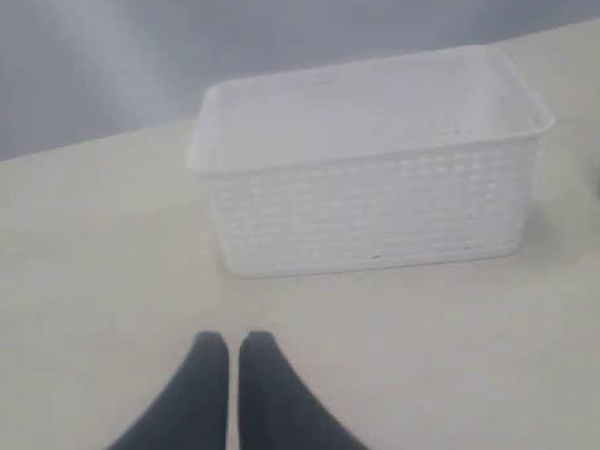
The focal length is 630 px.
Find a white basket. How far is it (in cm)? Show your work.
Position in the image: (367, 173)
Opposite edges: (204, 184), (540, 145)
Size in pixels = sqrt((540 - 204)**2 + (184 - 145)**2) = 338 px
Physical size ~ 19.5 cm
Depth = focal length * physical size / size in pixels = 630 * 19.5 / 338 = 36.3 cm
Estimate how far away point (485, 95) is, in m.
0.497
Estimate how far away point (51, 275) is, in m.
0.482
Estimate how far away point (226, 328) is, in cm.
39.4
